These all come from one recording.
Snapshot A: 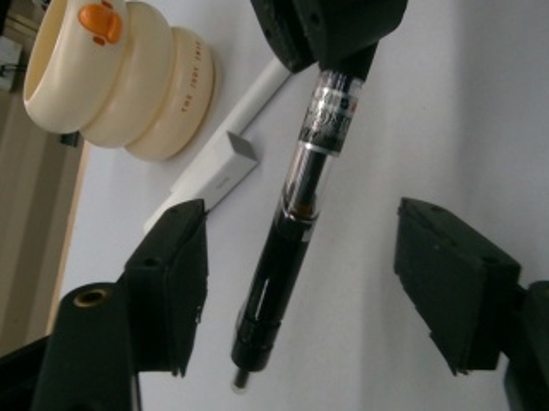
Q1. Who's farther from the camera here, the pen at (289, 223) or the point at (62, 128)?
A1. The point at (62, 128)

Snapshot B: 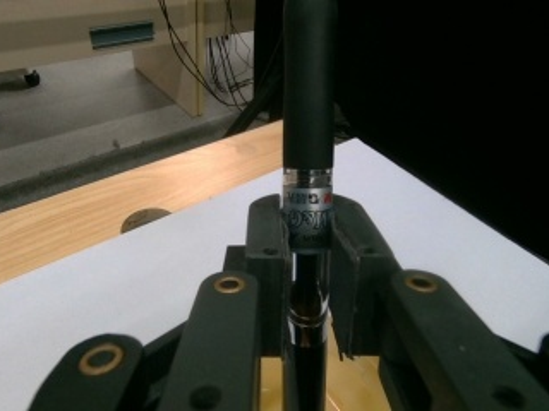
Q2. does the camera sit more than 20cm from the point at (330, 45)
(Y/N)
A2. N

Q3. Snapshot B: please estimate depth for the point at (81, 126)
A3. 145.5cm

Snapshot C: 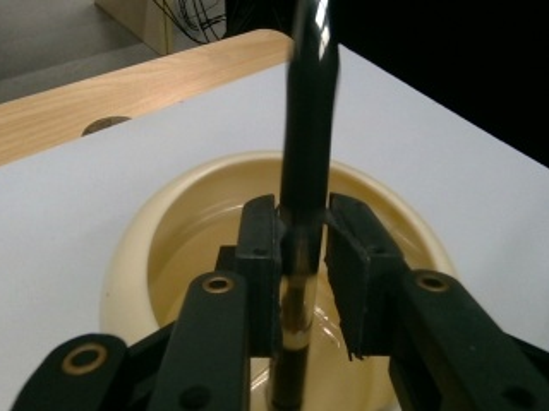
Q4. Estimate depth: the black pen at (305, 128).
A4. 8.0cm

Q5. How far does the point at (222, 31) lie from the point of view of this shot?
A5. 161.8cm

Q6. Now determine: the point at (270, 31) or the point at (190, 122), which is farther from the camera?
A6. The point at (270, 31)

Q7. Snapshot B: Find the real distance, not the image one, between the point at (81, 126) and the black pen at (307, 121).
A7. 161.1cm

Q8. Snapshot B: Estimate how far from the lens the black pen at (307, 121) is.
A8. 7.9cm

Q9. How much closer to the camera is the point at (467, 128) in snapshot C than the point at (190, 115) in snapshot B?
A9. 127.2cm

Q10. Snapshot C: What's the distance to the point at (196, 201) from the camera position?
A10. 12.1cm

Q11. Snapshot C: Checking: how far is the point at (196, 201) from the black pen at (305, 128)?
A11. 5.5cm

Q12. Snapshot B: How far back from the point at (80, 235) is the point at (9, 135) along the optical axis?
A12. 103.9cm

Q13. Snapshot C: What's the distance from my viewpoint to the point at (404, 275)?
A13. 7.4cm

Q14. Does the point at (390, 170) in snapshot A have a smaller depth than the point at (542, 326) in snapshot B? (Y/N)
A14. Y

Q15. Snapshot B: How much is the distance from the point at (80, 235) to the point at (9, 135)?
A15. 136.1cm

